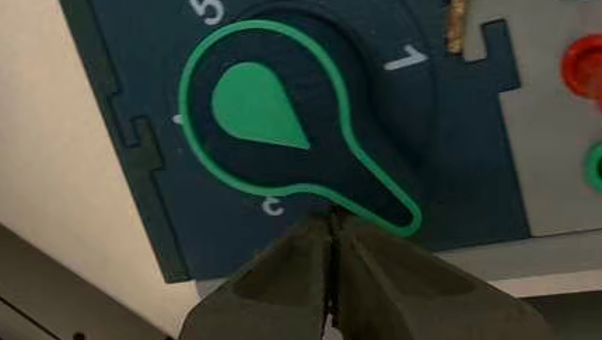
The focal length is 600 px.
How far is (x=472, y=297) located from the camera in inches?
3.53

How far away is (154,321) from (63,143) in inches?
4.10

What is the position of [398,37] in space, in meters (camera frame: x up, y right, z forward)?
(0.032, 0.023, 0.140)

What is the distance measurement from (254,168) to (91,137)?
0.175 meters

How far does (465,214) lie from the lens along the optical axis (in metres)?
0.150

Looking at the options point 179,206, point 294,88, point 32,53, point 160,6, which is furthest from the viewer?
point 32,53

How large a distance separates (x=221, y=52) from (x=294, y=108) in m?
0.022

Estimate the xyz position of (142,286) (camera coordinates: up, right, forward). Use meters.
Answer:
(-0.060, -0.082, 0.312)

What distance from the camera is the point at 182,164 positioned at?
171 millimetres

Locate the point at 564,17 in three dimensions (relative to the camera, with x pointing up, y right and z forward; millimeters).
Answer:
(33, 57, 127)

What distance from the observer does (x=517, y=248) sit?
149 millimetres

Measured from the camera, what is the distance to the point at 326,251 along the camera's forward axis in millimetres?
113

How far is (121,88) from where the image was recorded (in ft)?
0.557

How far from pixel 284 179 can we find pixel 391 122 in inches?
1.20

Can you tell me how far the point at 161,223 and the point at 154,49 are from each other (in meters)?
0.053

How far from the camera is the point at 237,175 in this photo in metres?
0.145

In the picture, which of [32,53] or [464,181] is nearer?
[464,181]

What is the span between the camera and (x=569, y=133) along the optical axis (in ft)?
0.444

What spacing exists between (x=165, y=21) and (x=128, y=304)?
0.674 ft

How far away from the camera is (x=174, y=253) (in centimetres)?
18.3

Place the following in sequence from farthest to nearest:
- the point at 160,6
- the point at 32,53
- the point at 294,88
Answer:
the point at 32,53
the point at 160,6
the point at 294,88

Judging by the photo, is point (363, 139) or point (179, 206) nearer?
point (363, 139)

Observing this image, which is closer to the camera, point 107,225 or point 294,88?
point 294,88
